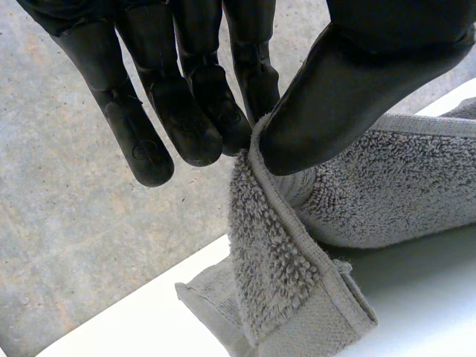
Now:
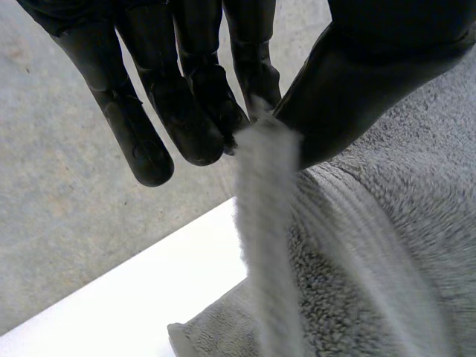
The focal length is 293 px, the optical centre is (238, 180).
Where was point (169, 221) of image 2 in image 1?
[227, 217]
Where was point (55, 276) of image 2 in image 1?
[119, 273]
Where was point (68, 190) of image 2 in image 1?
[129, 187]
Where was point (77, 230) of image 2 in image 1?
[138, 228]
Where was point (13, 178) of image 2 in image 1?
[79, 177]
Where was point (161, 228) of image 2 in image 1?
[220, 225]
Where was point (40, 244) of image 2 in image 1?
[105, 241]
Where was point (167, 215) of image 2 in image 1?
[225, 211]
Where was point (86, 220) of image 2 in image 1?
[146, 217]
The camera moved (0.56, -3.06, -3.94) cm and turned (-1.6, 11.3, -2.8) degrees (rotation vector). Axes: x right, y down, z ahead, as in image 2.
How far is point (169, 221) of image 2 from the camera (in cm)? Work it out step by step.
In image 1: (227, 217)
Lens distortion: small
Without the rotation = (227, 217) rotated by (1.6, -11.3, 2.8) degrees = (166, 208)
Parallax in y = 208 - 221 = -13 px
Pixels from centre = 208 - 180 = 28 px
Depth = (focal length * move down - pixels from centre * move ahead) / parallax = (293 * (-3.06) - 28 * (-3.94)) / (-13) = (-896.58 - (-110.32)) / (-13) = -786.26 / (-13) = 60.5 cm
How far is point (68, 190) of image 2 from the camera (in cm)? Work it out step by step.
In image 1: (129, 187)
Lens distortion: small
Without the rotation = (129, 187) rotated by (1.6, -11.3, 2.8) degrees = (57, 172)
Parallax in y = 172 - 190 = -18 px
Pixels from centre = 172 - 180 = -8 px
Depth = (focal length * move down - pixels from centre * move ahead) / parallax = (293 * (-3.06) - (-8) * (-3.94)) / (-18) = (-896.58 - 31.52) / (-18) = -928.1 / (-18) = 51.6 cm
